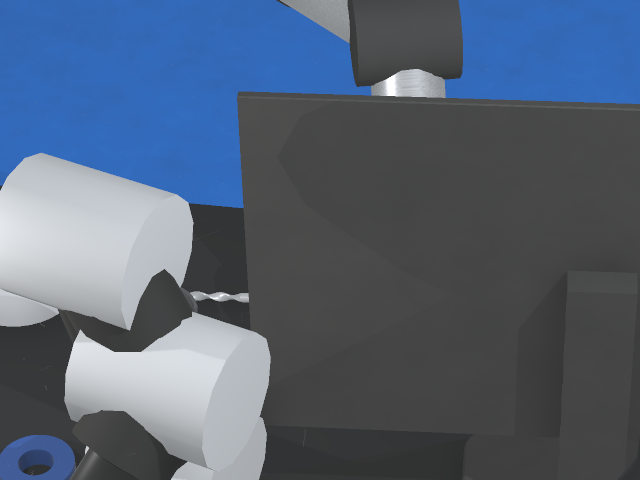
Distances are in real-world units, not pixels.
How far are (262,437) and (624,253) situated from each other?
0.354m

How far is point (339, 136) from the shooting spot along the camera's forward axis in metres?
2.003

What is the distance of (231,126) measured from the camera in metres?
3.951

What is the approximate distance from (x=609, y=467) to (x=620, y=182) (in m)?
0.288

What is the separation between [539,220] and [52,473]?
0.522 m

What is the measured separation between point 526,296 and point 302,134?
9.34 inches

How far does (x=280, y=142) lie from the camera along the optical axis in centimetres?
201.2

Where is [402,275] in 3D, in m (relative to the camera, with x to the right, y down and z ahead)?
(0.066, 0.029, 2.091)

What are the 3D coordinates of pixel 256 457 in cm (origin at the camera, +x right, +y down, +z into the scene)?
(-5.3, 18.3, 218.9)

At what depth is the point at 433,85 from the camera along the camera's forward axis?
221.9 cm

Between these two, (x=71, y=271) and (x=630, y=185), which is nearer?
(x=71, y=271)

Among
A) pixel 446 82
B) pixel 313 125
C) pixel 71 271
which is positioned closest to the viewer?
pixel 71 271

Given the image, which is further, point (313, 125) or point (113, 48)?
point (113, 48)

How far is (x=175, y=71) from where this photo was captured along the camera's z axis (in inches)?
159.83

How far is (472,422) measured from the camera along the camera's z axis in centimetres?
219.3

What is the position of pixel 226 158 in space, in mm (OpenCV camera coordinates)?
(-140, -122, 3893)

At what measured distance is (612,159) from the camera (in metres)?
1.995

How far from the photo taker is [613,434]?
7.056 feet

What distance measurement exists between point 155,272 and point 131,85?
2160 millimetres

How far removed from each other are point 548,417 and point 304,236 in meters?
0.276

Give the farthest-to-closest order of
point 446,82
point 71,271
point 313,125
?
point 446,82 → point 313,125 → point 71,271

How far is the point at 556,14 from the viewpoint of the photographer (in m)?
4.148
